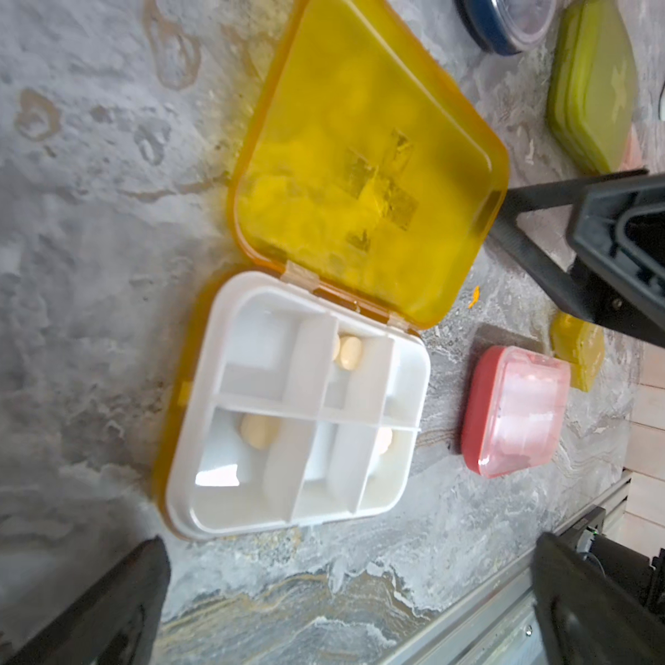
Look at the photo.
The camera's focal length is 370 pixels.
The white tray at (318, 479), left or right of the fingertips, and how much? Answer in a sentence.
The off-center distance of the white tray at (318, 479) from the gripper centerline is 1.0 cm to the left.
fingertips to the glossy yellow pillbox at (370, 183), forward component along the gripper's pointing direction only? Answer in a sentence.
The gripper's remaining advance to be level with the glossy yellow pillbox at (370, 183) is 8.3 cm.
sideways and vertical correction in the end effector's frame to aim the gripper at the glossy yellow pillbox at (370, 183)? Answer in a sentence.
To center the glossy yellow pillbox at (370, 183) on the tool axis, the gripper moves 0.8 cm to the right and 7.4 cm up.
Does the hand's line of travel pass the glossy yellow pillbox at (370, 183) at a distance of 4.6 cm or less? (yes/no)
no
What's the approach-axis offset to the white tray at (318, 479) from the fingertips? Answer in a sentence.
The white tray at (318, 479) lies ahead of the gripper tips, along the gripper axis, by 3.2 cm.
